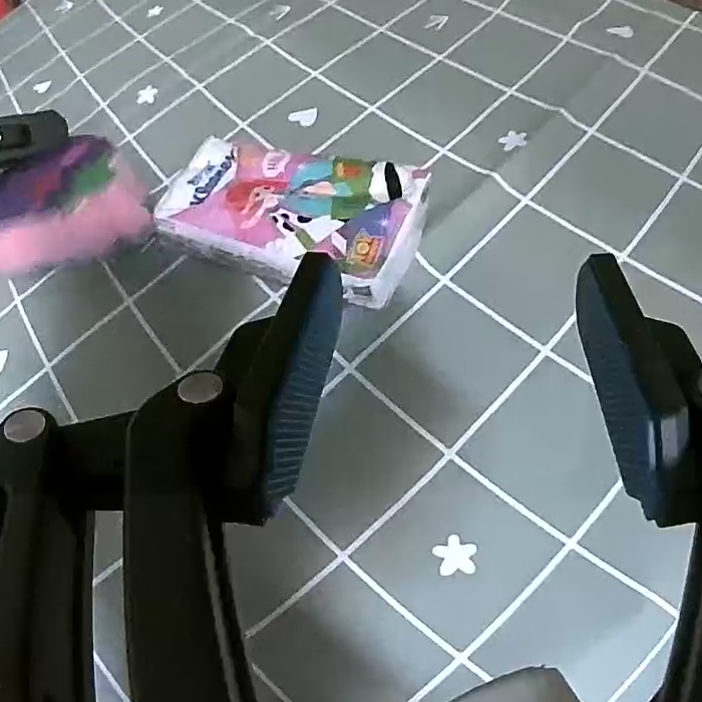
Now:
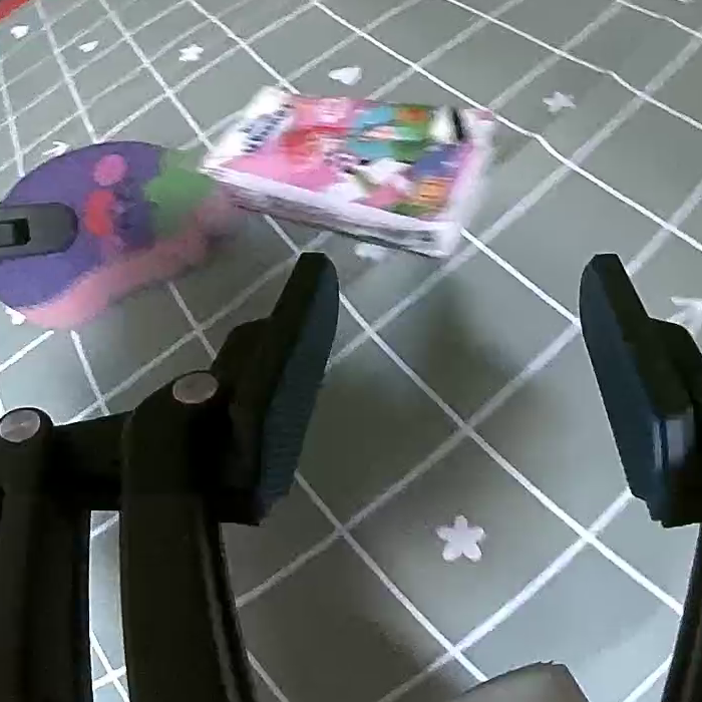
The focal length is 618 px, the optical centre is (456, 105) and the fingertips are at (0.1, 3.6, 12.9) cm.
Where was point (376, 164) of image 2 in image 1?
[314, 222]
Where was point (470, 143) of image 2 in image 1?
[404, 201]
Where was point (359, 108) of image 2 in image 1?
[299, 163]
